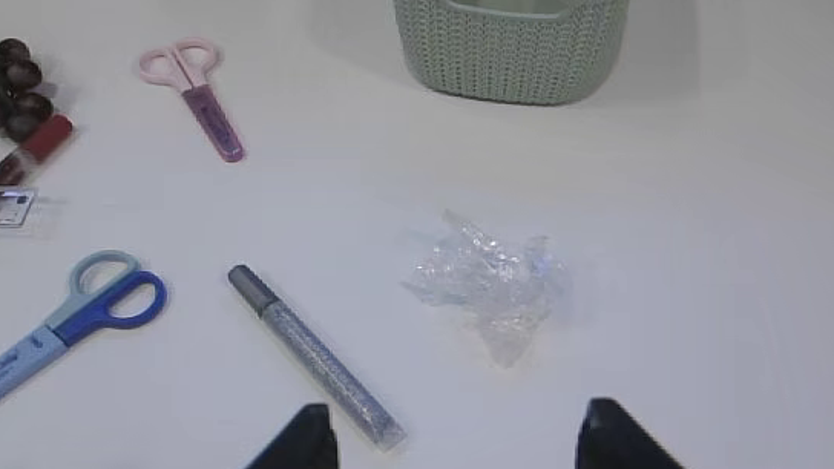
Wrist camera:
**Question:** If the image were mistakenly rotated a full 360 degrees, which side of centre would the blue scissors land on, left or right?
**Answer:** left

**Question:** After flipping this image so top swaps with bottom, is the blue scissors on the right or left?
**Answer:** left

